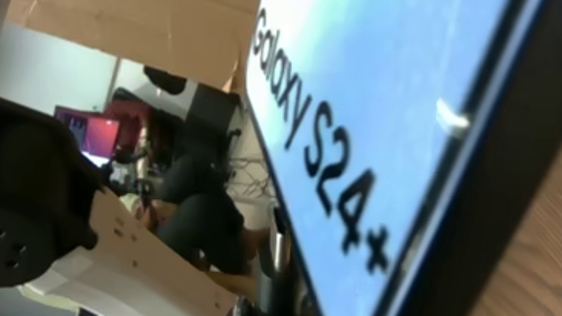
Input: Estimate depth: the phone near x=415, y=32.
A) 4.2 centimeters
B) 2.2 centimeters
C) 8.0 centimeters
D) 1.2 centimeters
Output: A
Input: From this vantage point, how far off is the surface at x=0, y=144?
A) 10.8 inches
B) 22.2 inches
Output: A
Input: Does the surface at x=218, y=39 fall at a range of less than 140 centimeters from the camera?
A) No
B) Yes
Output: B
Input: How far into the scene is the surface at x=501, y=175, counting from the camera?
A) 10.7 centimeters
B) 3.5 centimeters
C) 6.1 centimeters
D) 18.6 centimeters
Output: B
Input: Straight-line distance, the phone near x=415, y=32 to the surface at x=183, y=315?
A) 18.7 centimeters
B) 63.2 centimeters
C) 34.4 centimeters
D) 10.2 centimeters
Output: C
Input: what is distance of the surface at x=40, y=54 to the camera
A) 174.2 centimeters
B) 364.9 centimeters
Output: B
